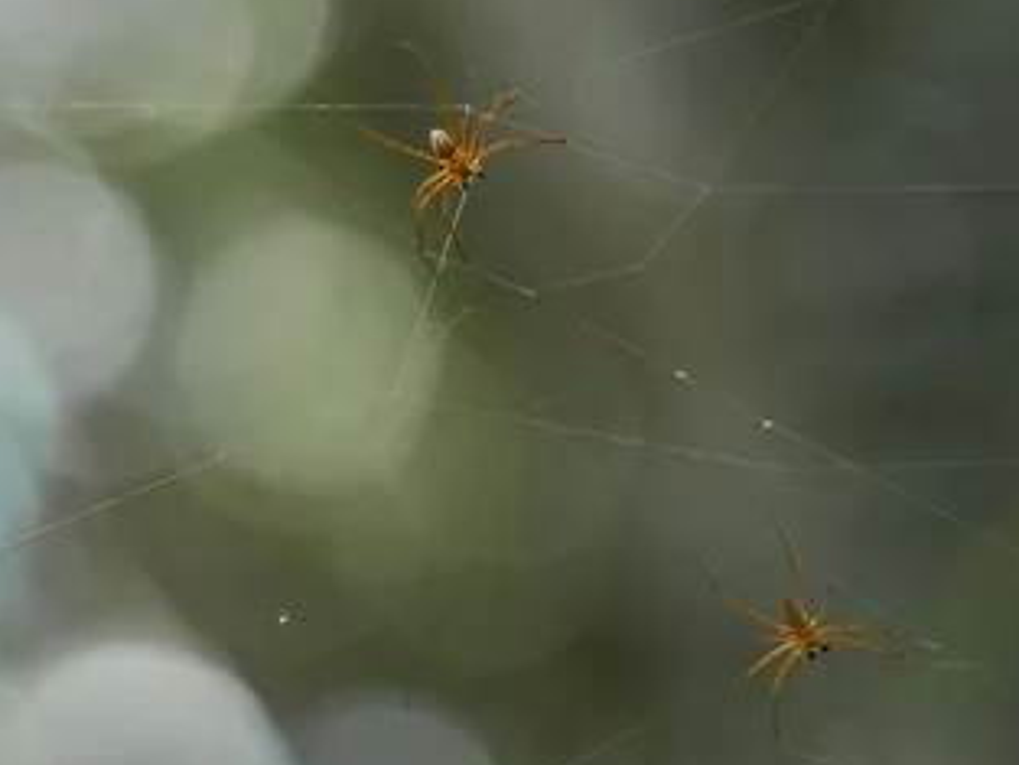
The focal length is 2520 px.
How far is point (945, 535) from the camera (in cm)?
18.8
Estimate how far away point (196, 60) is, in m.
0.19
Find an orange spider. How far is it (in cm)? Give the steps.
Location: (799, 629)
Endpoints: (698, 568), (906, 655)
Span in the image = sqrt((906 - 698)^2 + (655 - 568)^2) = 225 px
Physical span ≈ 1.7 cm
Distance = focal length * physical span / span in the image = 2520 * 1.7 / 225 = 19.0 cm
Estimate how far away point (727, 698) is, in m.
0.19
